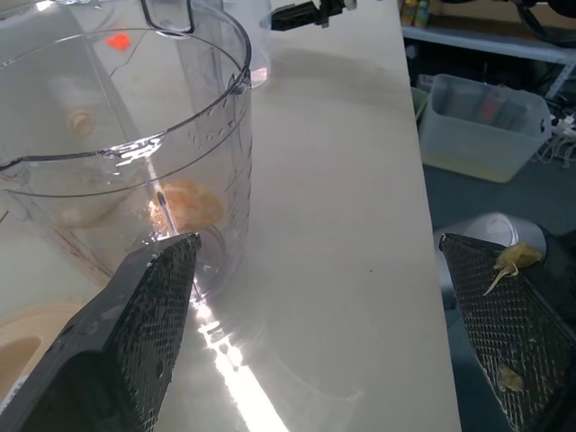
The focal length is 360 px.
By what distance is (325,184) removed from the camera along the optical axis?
347 mm

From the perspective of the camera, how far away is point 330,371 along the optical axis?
24.4cm

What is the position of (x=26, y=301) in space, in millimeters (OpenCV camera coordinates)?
(-196, 64, 267)

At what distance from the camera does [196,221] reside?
168mm

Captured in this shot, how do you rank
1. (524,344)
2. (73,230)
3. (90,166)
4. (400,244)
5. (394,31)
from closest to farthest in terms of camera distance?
(524,344) → (90,166) → (73,230) → (400,244) → (394,31)

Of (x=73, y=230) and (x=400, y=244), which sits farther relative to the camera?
(x=400, y=244)

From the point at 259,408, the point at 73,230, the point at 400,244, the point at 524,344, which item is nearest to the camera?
the point at 524,344

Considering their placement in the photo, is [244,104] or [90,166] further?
[244,104]

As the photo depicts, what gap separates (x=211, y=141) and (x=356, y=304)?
18.9cm

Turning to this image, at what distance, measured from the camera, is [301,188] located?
0.34 metres

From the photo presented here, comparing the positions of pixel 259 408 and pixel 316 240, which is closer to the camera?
pixel 259 408

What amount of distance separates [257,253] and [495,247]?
9.13 inches

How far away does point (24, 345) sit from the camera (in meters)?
0.23

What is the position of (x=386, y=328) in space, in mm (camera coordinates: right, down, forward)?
(75, 83, 262)

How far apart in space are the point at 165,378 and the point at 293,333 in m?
0.19

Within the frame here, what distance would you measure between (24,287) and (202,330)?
0.15 metres

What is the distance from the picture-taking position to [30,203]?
118 millimetres

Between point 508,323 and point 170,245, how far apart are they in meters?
0.07

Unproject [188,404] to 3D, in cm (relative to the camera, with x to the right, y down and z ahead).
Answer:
(-6.3, 12.3, 23.0)

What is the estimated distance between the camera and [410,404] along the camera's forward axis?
0.23m

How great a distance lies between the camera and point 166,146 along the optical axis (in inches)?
4.50

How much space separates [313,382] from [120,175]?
19.2cm

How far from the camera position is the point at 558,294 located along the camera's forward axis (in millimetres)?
62
